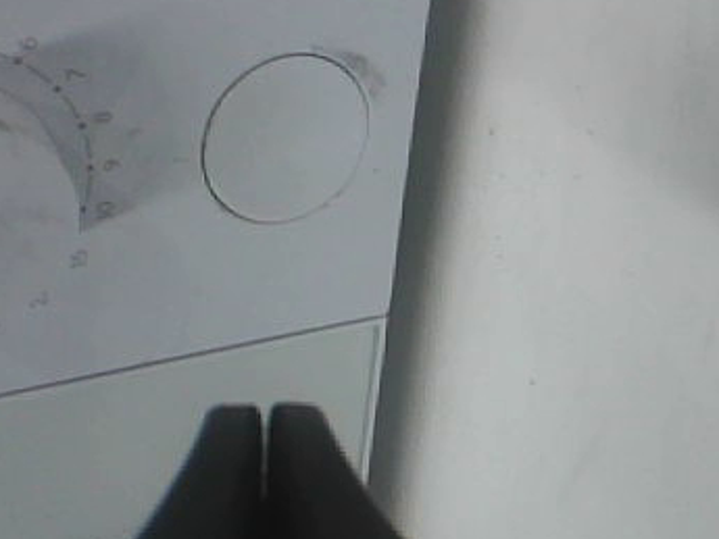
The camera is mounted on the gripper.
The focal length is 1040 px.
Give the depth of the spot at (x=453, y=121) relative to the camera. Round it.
about 9 inches
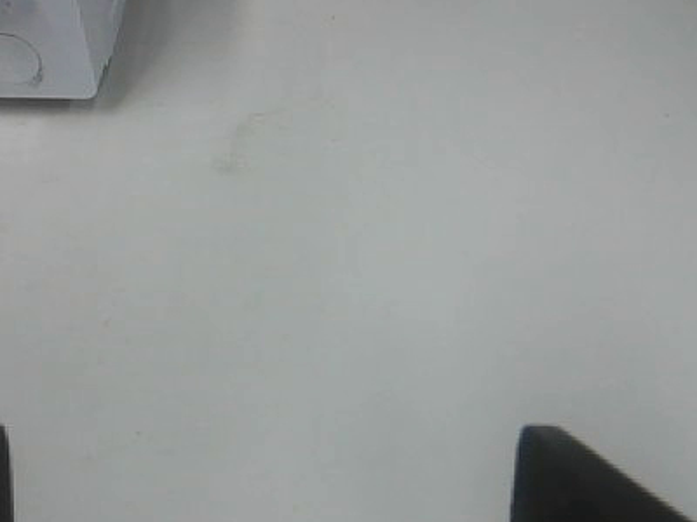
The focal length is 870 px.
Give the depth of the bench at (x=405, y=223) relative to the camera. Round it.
about 19 inches
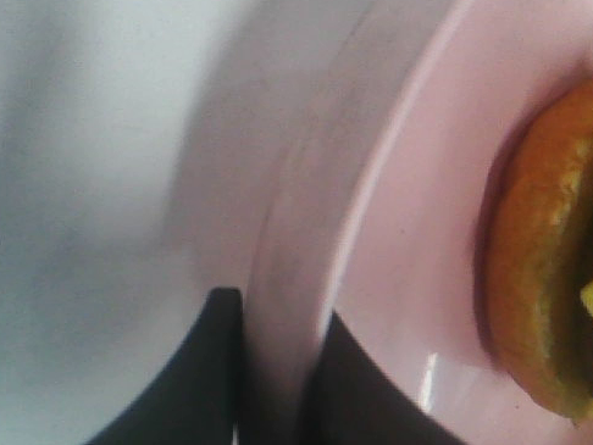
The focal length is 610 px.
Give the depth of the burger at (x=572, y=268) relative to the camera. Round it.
about 6 inches
